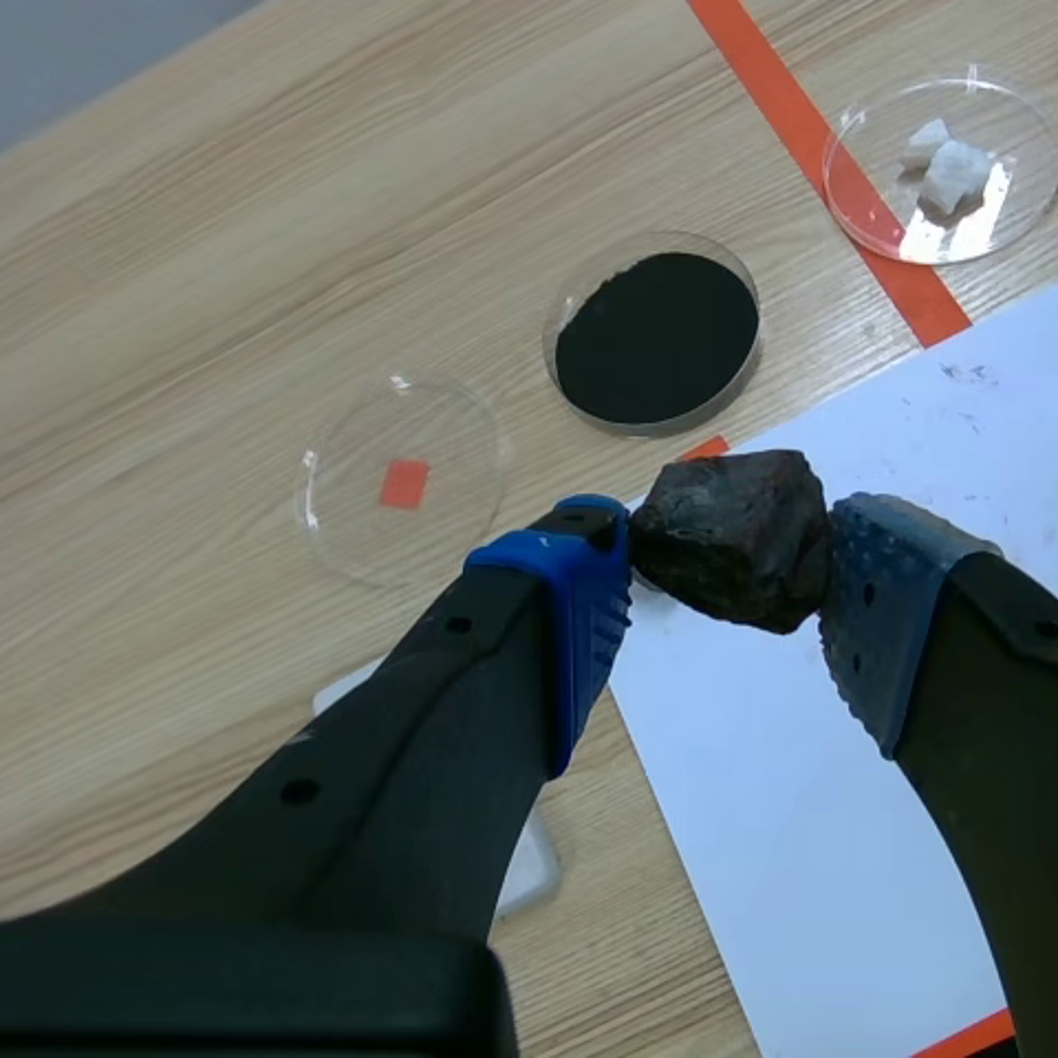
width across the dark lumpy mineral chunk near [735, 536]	3.2 centimeters
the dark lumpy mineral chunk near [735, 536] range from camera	13.4 centimeters
